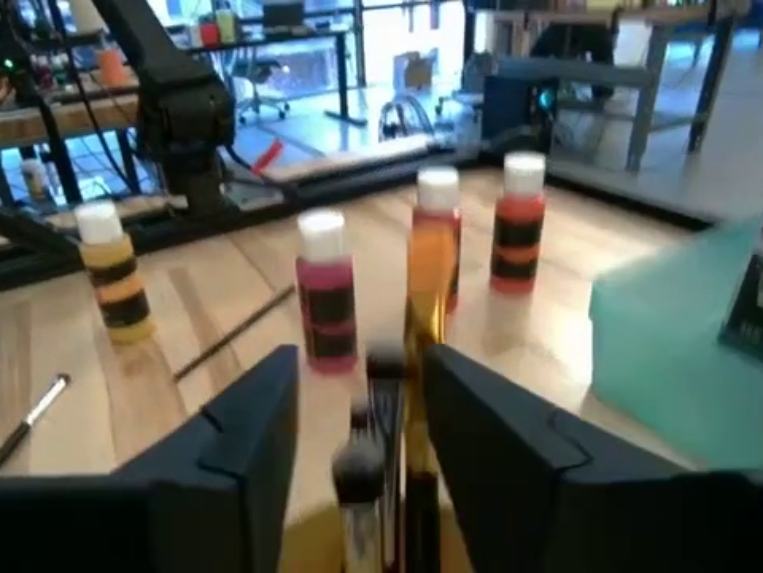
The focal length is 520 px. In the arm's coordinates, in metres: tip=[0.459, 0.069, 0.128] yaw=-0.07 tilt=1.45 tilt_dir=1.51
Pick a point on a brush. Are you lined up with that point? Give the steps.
Brush: pixel (360, 471)
Spot straight below the gripper: (375, 391)
Error right in the image ~ -0.005 m
Error up in the image ~ -0.011 m
Image right, in the arm's axes = (cos(yaw), sin(yaw)) = (cos(-0.07), sin(-0.07)) = (0.998, -0.070)
Image up, in the arm's axes = (-sin(yaw), cos(yaw)) = (0.070, 0.998)
Move = error right * image right + error up * image up = -0.005 * (0.998, -0.070) + (-0.011) * (0.070, 0.998) = (-0.006, -0.011) m
Goal = tip + move = (0.459, 0.069) + (-0.006, -0.011) = (0.453, 0.058) m
Distance to move = sqrt((-0.006)**2 + (-0.011)**2) = 0.013 m
Lined up (within 0.02 m)? 0.013 < 0.02, so yes
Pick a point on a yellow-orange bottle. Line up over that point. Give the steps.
Yellow-orange bottle: pixel (108, 253)
Spot straight below the gripper: (375, 391)
Error right in the image ~ -0.162 m
Error up in the image ~ 0.225 m
Image right, in the arm's axes = (cos(yaw), sin(yaw)) = (cos(-0.07), sin(-0.07)) = (0.998, -0.070)
Image up, in the arm's axes = (-sin(yaw), cos(yaw)) = (0.070, 0.998)
Move = error right * image right + error up * image up = -0.162 * (0.998, -0.070) + 0.225 * (0.070, 0.998) = (-0.146, 0.236) m
Goal = tip + move = (0.459, 0.069) + (-0.146, 0.236) = (0.313, 0.305) m
Distance to move = sqrt((-0.146)**2 + 0.236**2) = 0.278 m
Lined up before the move (within 0.02 m)? 0.278 >= 0.02, so no
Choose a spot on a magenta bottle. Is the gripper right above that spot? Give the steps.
Magenta bottle: pixel (323, 261)
Spot straight below the gripper: (375, 391)
Error right in the image ~ -0.018 m
Error up in the image ~ 0.176 m
Image right, in the arm's axes = (cos(yaw), sin(yaw)) = (cos(-0.07), sin(-0.07)) = (0.998, -0.070)
Image up, in the arm's axes = (-sin(yaw), cos(yaw)) = (0.070, 0.998)
Move = error right * image right + error up * image up = -0.018 * (0.998, -0.070) + 0.176 * (0.070, 0.998) = (-0.006, 0.177) m
Goal = tip + move = (0.459, 0.069) + (-0.006, 0.177) = (0.453, 0.246) m
Distance to move = sqrt((-0.006)**2 + 0.177**2) = 0.177 m
Lined up (within 0.02 m)? 0.177 >= 0.02, so no
